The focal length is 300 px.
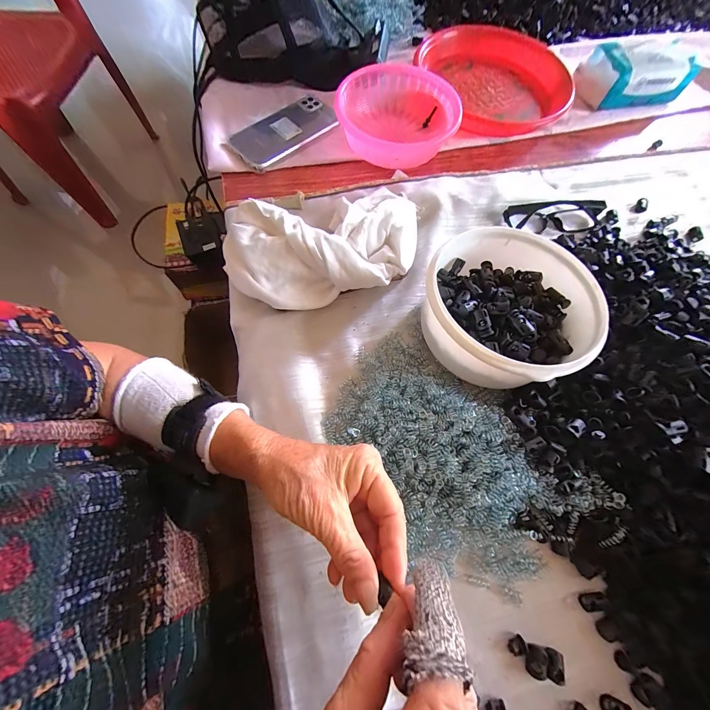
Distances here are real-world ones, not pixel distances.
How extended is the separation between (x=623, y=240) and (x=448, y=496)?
16.38 inches

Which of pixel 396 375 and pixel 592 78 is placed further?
pixel 592 78

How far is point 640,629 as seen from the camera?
9.61 inches

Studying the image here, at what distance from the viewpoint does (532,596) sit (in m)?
0.260

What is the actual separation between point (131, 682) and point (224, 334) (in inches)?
21.28

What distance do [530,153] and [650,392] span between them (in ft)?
1.375

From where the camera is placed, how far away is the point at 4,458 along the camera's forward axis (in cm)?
18.3

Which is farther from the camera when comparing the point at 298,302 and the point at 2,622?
the point at 298,302

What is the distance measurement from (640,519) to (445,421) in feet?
0.566

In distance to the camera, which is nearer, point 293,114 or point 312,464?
point 312,464

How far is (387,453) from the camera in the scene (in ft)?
0.919

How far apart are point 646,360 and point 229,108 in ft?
2.684

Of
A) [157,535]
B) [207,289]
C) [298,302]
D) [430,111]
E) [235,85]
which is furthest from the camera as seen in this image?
[207,289]

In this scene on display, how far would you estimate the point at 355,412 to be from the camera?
0.299m

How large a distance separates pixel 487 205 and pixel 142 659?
0.562 meters

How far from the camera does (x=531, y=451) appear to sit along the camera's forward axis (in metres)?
0.264

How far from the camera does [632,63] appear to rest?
44.9 centimetres

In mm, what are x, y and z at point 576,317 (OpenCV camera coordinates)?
(228, -39, 308)

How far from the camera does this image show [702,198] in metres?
0.447

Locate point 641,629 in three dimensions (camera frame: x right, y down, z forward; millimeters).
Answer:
(233, 223, 244)

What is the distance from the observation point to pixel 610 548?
0.256 metres

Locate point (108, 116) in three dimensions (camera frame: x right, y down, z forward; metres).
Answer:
(-0.656, -0.635, 0.798)

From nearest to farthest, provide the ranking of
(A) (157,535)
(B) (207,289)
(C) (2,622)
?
(C) (2,622) → (A) (157,535) → (B) (207,289)
